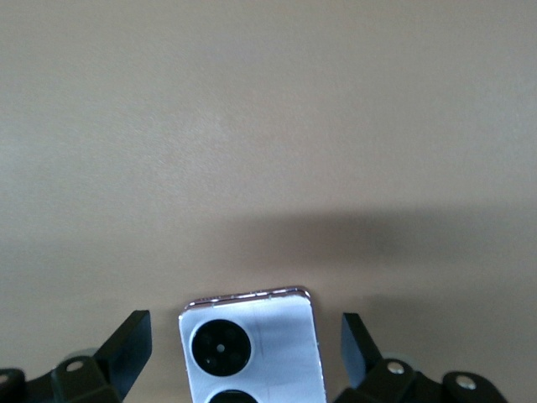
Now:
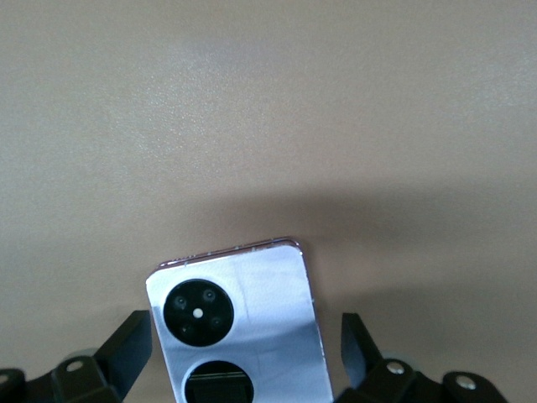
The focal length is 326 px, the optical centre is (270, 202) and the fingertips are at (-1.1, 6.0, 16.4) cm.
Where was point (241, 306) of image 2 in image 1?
[257, 345]
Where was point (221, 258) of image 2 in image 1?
[242, 302]
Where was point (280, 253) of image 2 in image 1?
[292, 302]
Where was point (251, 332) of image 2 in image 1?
[264, 368]
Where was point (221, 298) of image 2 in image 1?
[240, 337]
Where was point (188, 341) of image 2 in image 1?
[210, 371]
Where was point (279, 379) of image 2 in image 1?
out of view
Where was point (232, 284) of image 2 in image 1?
[250, 326]
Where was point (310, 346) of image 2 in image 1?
[313, 383]
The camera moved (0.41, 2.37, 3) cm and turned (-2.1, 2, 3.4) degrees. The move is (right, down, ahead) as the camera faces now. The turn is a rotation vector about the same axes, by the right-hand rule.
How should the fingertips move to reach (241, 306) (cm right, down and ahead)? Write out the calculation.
In image 1: (257, 345)
Lens distortion: small
With the camera's turn undone = (257, 345) rotated by (2.1, -2, -3.4) degrees = (254, 332)
Parallax in y = 332 − 306 = 26 px
Pixels from centre = 332 − 202 = 130 px
Depth = (focal length × move down − pixels from centre × move ahead) ÷ parallax = (326 × 2.37 − 130 × 3) ÷ 26 = (772.62 − 390) ÷ 26 = 382.62 ÷ 26 = 14.7 cm
Right of the camera = (x − centre x) × depth ÷ focal length = (241 − 270) × 14.7 ÷ 326 = -1.3 cm
Down from the camera = (y − centre y) × depth ÷ focal length = (306 − 202) × 14.7 ÷ 326 = 4.7 cm
From the fingertips = (right, down, depth) − fingertips = (-1.3, 4.7, 14.7) − (-1.1, 6.0, 16.4) = (-0.2, -1.3, -1.7) cm
If I closed now, would that point be between the fingertips? maybe
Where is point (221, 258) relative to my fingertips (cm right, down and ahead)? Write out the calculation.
In image 1: (242, 302)
Lens distortion: small
With the camera's turn undone = (242, 302) rotated by (2.1, -2, -3.4) degrees = (236, 291)
Parallax in y = 291 − 258 = 33 px
Pixels from centre = 291 − 202 = 89 px
Depth = (focal length × move down − pixels from centre × move ahead) ÷ parallax = (326 × 2.37 − 89 × 3) ÷ 33 = (772.62 − 267) ÷ 33 = 505.62 ÷ 33 = 15.3 cm
Right of the camera = (x − centre x) × depth ÷ focal length = (221 − 270) × 15.3 ÷ 326 = -2.3 cm
Down from the camera = (y − centre y) × depth ÷ focal length = (258 − 202) × 15.3 ÷ 326 = 2.6 cm
From the fingertips = (right, down, depth) − fingertips = (-2.3, 2.6, 15.3) − (-1.1, 6.0, 16.4) = (-1.2, -3.4, -1.1) cm
If I closed now, would that point be between the fingertips? no
